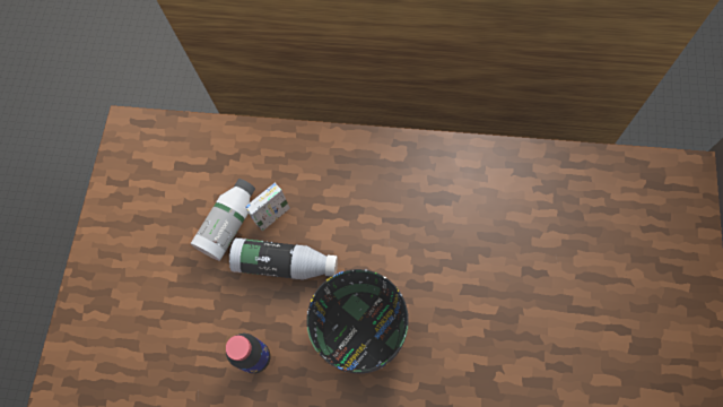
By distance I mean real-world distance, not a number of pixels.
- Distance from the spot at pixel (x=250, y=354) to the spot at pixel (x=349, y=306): 0.166 m
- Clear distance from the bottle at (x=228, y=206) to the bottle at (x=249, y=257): 0.009 m
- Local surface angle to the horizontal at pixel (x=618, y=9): 90 degrees
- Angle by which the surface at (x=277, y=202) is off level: 90 degrees
